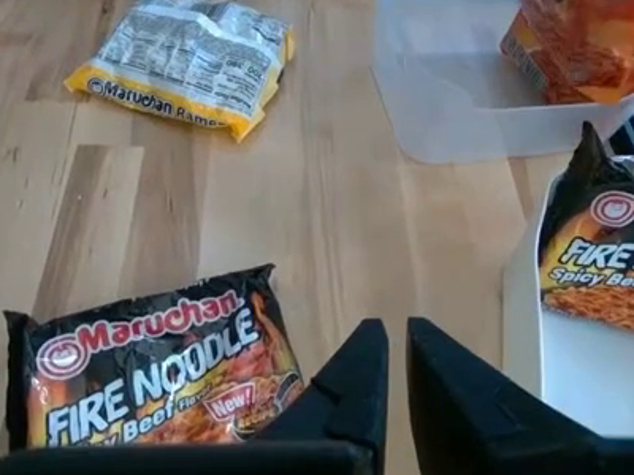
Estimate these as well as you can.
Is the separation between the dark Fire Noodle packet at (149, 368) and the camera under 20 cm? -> nope
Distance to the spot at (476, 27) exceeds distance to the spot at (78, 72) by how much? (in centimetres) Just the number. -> 8.9
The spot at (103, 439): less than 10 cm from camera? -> nope
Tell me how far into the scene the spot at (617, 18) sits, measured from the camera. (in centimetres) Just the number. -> 32.7
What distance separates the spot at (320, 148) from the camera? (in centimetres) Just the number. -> 37.9
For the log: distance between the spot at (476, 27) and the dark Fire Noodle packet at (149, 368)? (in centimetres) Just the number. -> 40.7
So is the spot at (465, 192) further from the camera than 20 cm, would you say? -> yep
